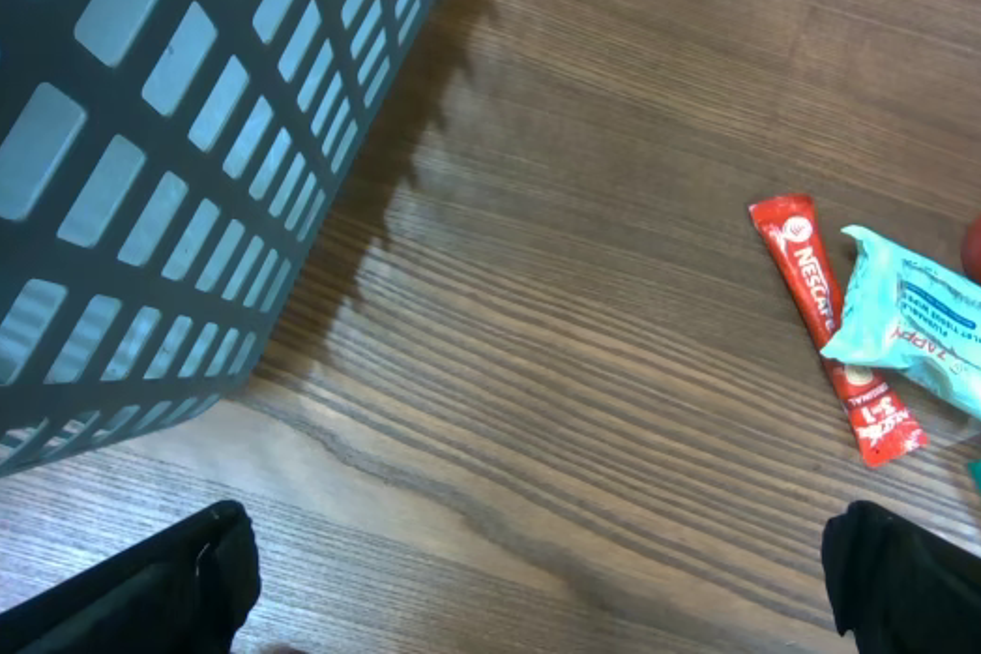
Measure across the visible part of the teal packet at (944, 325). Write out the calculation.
Actual size ≈ 6.1 cm
Edges: (919, 383), (965, 279)
Size in the image = √((965 - 919)² + (383 - 279)²) = 114 px
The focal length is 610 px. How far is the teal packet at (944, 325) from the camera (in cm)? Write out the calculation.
Depth = focal length × actual size / size in the image = 610 × 6.1 / 114 = 32.6 cm
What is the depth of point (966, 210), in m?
0.350
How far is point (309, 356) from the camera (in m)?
0.317
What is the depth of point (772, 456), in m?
0.323
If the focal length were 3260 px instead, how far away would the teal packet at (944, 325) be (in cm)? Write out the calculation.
Depth = focal length × actual size / size in the image = 3260 × 6.1 / 114 = 174.4 cm
